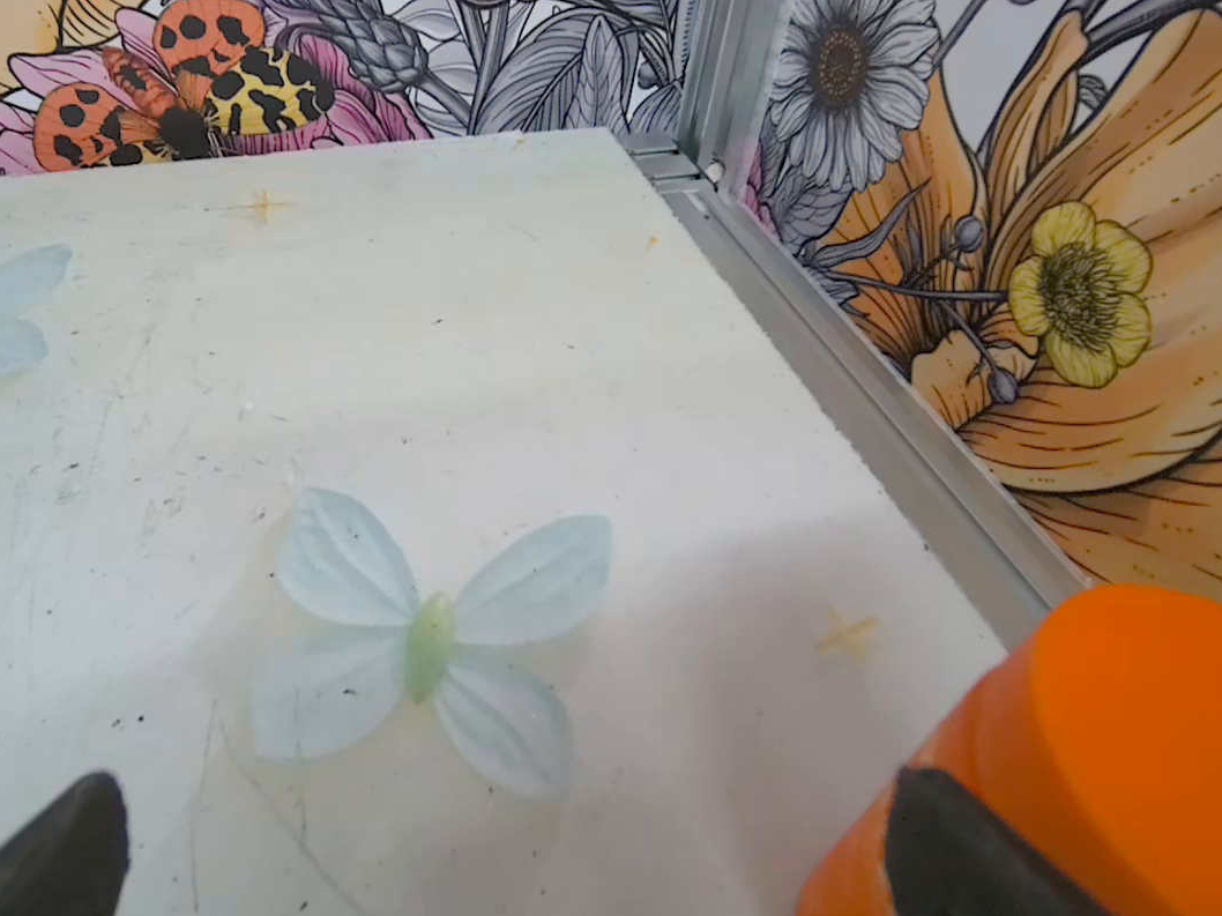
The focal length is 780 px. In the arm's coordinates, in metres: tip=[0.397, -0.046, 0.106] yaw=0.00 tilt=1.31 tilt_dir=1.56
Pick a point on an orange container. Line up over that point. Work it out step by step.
Orange container: pixel (1200, 780)
Spot straight below the gripper: below the image
Gap right in the image ≈ 0.087 m
Gap up in the image ≈ 0.003 m
Image right, in the arm's axes = (cos(yaw), sin(yaw)) = (cos(0.00), sin(0.00)) = (1.000, 0.000)
Image up, in the arm's axes = (-sin(yaw), cos(yaw)) = (0.000, 1.000)
Move = gap right · image right + gap up · image up = 0.087 · (1.000, 0.000) + 0.003 · (0.000, 1.000) = (0.087, 0.003) m
New position = tip + move = (0.397, -0.046) + (0.087, 0.003) = (0.484, -0.043) m
Distance to move = √(0.087² + 0.003²) = 0.087 m
Lined up already (within 0.02 m)? 0.087 ≥ 0.02, so no
